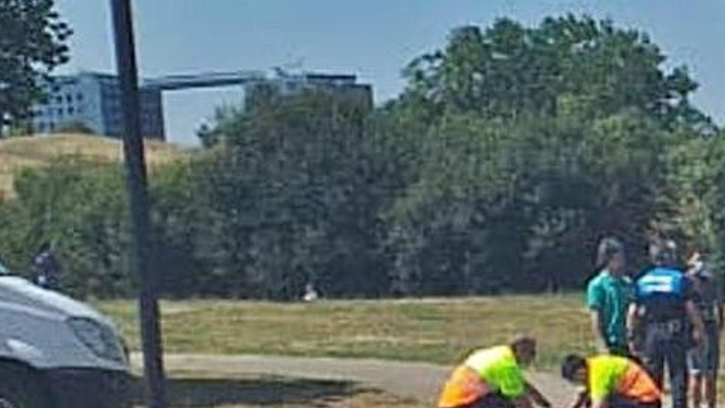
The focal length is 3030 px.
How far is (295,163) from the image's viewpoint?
248ft

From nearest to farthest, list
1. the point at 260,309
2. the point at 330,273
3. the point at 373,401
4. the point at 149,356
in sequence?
the point at 149,356 → the point at 373,401 → the point at 260,309 → the point at 330,273

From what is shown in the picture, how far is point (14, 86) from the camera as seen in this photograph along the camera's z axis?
33.8m

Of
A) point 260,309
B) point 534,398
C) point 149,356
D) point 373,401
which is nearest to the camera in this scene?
point 149,356

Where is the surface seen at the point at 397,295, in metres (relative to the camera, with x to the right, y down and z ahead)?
(0.85, 2.20, 72.55)

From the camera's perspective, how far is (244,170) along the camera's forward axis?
74.7 meters

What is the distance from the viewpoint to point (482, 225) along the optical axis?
76319mm

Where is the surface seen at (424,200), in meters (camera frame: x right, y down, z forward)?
(1.53, -0.07, 74.38)

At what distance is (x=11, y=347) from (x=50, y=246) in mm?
41443

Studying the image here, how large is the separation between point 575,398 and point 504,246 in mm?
47934

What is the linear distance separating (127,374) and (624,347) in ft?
14.4

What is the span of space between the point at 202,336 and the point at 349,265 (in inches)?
1021

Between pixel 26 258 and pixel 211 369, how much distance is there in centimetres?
2724

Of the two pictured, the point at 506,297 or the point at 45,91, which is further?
the point at 506,297

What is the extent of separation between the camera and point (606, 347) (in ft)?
81.7

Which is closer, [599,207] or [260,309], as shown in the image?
[260,309]

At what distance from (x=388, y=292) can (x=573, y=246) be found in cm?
480

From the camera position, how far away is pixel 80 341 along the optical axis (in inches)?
883

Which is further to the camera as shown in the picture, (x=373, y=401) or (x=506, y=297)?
(x=506, y=297)

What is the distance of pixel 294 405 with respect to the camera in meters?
30.3

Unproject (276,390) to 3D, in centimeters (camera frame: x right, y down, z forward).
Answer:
(-94, 203, 3302)

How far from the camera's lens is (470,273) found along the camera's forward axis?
249 feet

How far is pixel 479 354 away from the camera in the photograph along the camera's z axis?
2359 cm
